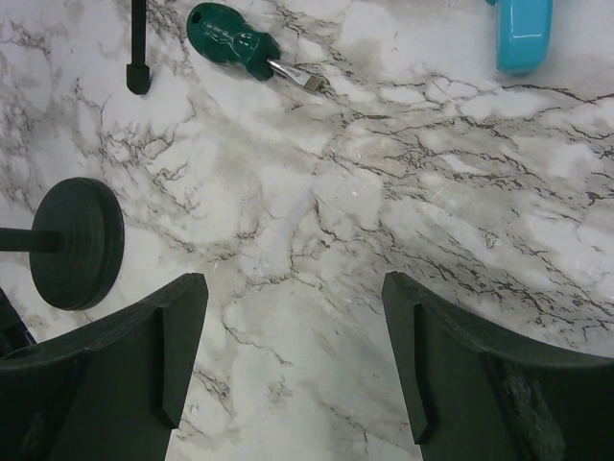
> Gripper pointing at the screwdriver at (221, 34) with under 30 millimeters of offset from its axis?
nope
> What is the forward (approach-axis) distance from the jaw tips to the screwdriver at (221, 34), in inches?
6.0 inches
